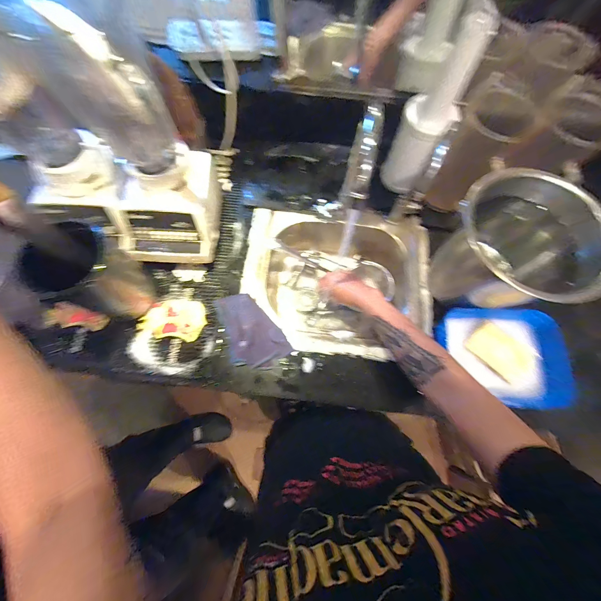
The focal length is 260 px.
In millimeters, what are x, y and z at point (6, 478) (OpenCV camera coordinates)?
(-251, 152, 221)

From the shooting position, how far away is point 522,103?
0.494 meters

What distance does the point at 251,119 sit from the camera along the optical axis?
684 mm

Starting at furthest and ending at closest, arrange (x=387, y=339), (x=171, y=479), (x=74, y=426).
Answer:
(x=171, y=479)
(x=387, y=339)
(x=74, y=426)

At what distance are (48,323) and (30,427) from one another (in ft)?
1.185

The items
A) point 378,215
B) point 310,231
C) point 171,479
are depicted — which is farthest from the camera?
point 171,479

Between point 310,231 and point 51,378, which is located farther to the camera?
point 310,231

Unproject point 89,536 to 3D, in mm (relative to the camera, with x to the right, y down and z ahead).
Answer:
(-185, 207, 228)

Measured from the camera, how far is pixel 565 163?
470 mm

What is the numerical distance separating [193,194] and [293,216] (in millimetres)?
226

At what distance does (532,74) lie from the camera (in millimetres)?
553

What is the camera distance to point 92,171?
476 mm

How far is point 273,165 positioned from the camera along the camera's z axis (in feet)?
2.166

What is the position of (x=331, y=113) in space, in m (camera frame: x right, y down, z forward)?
(0.080, -0.492, 0.683)

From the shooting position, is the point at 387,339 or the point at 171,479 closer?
the point at 387,339

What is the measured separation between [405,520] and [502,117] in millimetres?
734

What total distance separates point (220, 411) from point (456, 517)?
127.8 cm

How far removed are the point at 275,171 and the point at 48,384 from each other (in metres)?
0.600

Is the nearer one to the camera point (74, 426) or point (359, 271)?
point (74, 426)

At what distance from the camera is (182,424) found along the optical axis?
1.195 m

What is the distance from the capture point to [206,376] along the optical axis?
507 mm

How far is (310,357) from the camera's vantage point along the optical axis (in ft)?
1.716

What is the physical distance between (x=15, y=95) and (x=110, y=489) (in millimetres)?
525
